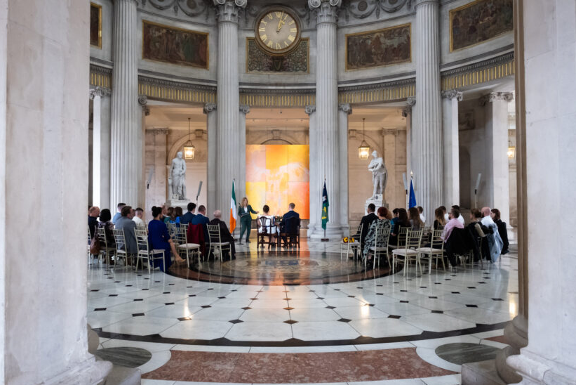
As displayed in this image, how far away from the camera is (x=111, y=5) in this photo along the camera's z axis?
13.8 metres

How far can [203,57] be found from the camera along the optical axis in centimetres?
1567

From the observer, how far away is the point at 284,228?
12.2m

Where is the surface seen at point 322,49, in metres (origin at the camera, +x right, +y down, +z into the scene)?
(1.27, -5.28, 15.57)

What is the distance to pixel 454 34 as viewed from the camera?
14.0 metres

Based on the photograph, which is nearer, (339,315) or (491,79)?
(339,315)

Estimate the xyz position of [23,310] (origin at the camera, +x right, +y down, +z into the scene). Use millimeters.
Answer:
(-1200, 536, 1909)

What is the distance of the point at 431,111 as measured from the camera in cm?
1405

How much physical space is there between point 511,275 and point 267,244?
7.30 meters

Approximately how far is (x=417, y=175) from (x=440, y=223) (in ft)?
17.8

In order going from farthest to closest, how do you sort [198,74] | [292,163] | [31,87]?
[292,163], [198,74], [31,87]

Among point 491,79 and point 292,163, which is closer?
point 491,79

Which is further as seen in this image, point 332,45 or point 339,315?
point 332,45

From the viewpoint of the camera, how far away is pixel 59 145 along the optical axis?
214 cm

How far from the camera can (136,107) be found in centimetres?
1394

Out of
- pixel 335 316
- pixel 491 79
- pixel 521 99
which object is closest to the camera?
pixel 521 99

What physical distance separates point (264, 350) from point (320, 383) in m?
0.80

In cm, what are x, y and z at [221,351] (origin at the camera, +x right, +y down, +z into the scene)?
(-58, 138, 365)

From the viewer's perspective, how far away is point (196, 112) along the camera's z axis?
19.4 m

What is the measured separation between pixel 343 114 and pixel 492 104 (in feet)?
17.2

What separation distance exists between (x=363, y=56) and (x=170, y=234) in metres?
10.3

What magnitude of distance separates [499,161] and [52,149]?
15614 mm

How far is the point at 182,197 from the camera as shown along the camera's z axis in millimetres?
15025
